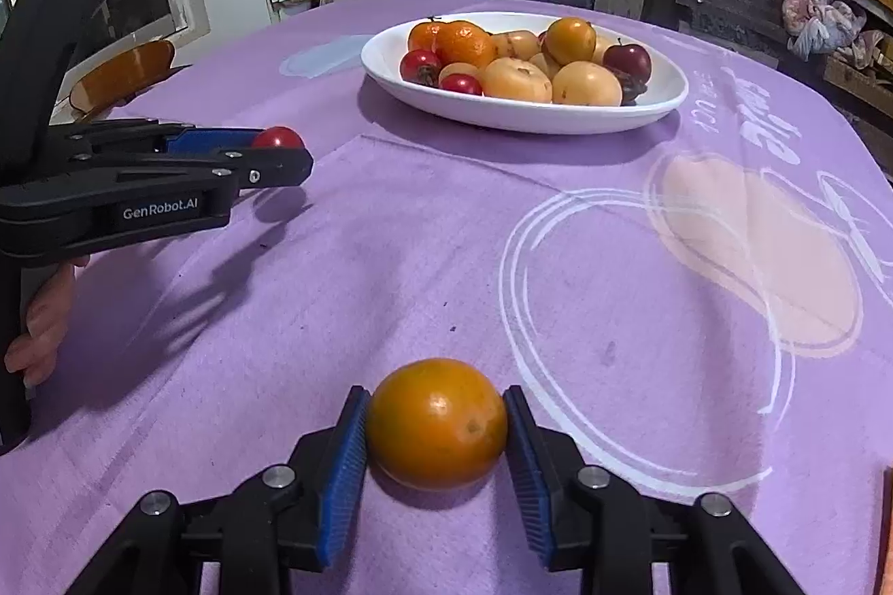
The round orange fruit is roughly 4 centimetres across.
Measured from the camera, the closer of the tomato and the round orange fruit is the round orange fruit.
